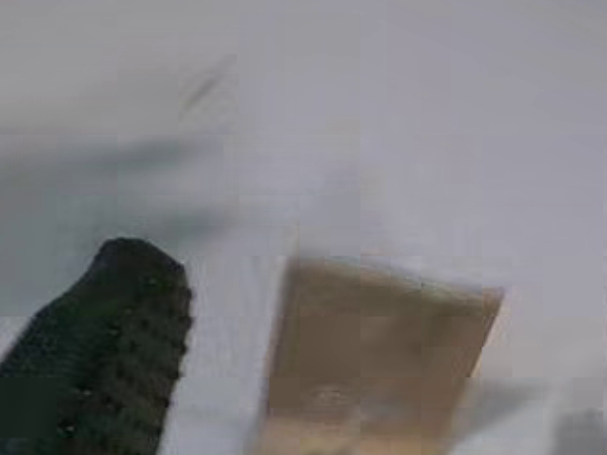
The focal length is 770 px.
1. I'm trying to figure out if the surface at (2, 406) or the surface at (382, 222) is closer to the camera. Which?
the surface at (2, 406)
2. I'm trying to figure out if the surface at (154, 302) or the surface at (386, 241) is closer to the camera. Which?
the surface at (154, 302)
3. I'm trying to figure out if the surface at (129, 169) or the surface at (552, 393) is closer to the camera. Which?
the surface at (552, 393)
